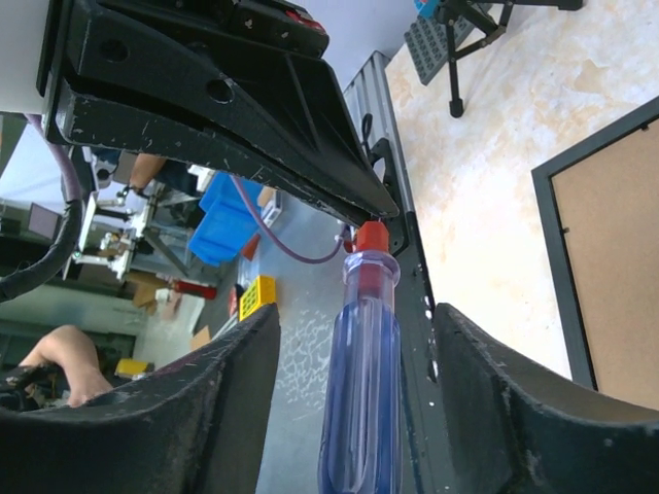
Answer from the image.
[request] When you look at this photo, can you tell me which of the two, the spot at pixel (x=208, y=310) or the spot at pixel (x=430, y=187), is positioned farther away from the camera that took it?
[reply] The spot at pixel (x=208, y=310)
[request] In this picture, how far from the camera is the spot at pixel (x=143, y=251)?
[reply] 394 cm
[request] How far are the spot at pixel (x=143, y=251) and the spot at pixel (x=138, y=213) from each other?
[reply] 93 cm
